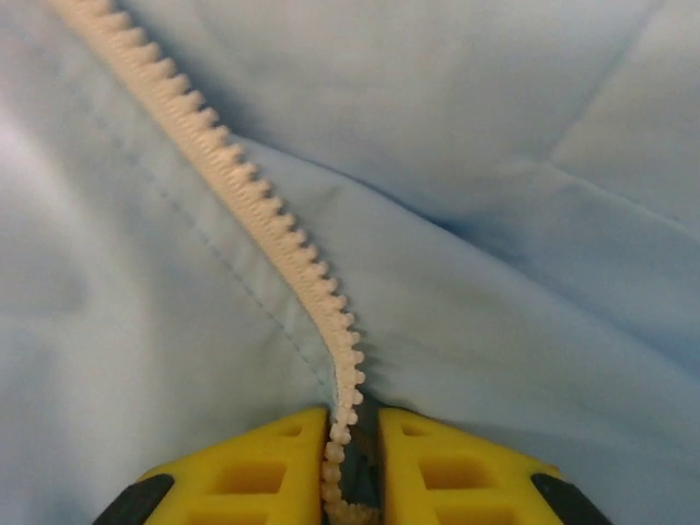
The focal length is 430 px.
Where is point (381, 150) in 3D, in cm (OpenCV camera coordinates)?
(0.6, -2.1, 7.9)

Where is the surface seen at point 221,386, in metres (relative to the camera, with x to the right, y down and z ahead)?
(-0.027, 0.025, 0.089)

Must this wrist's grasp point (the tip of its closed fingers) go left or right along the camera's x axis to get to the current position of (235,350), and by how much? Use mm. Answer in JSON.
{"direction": "left", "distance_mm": 24}

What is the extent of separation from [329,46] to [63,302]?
0.07 meters

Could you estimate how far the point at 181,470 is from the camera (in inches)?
2.58

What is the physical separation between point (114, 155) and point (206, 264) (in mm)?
26

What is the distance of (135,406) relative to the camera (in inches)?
3.50

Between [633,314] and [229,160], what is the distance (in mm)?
82

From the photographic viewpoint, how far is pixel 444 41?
0.07 meters

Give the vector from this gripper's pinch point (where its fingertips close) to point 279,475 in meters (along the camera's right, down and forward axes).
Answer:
(-0.012, -0.001, -0.023)

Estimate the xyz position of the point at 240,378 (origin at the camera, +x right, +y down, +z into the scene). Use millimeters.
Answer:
(-23, 23, 89)

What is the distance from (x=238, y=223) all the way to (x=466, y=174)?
0.143ft

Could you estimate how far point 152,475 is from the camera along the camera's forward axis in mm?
64

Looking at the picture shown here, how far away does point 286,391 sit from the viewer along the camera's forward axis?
90 mm

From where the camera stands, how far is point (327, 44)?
7.4 cm

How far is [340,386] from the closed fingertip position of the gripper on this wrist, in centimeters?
1.7

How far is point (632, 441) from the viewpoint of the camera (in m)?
0.09

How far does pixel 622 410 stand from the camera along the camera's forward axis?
84 mm

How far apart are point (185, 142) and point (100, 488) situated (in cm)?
7.7

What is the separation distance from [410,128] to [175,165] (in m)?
0.04

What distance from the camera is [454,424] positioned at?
85 millimetres
